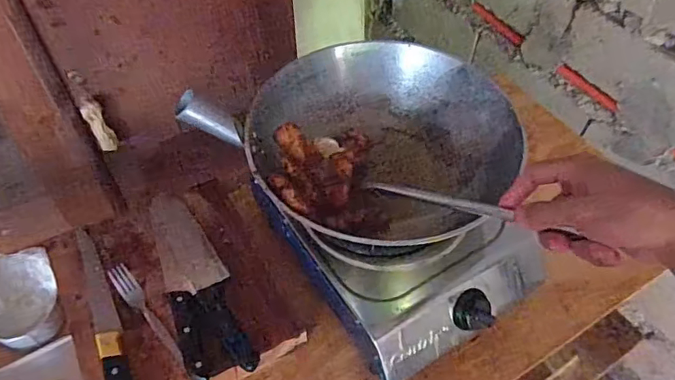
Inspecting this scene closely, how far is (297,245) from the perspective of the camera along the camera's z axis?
2.346 ft

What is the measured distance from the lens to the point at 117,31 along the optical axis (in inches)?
31.48

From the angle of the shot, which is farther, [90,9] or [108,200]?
[108,200]

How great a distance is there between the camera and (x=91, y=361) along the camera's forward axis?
603 millimetres

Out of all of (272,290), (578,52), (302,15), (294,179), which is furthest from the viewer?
(302,15)

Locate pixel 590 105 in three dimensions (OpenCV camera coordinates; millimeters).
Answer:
(630, -211, 1266)

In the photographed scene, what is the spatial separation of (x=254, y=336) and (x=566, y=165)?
0.41 m

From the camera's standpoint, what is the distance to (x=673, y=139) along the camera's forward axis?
44.08 inches

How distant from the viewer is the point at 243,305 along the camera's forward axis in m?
0.67

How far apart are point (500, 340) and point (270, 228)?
36.2 centimetres

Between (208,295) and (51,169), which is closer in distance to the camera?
(208,295)

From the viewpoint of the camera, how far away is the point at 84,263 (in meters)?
0.69

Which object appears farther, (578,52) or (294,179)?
(578,52)

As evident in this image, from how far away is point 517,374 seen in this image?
66.8 cm

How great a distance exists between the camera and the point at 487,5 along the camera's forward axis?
1429 mm

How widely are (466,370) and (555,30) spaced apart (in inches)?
37.52

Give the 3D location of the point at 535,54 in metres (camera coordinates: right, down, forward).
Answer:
(0.528, -0.362, 1.352)

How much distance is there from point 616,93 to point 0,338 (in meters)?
1.29

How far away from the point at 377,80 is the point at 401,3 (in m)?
1.10

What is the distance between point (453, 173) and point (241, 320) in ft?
1.13

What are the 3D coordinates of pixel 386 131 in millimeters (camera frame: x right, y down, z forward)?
(74, -88, 766)

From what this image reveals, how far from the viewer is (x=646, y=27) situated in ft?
3.52

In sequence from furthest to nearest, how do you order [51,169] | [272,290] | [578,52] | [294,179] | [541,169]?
[578,52], [51,169], [272,290], [294,179], [541,169]
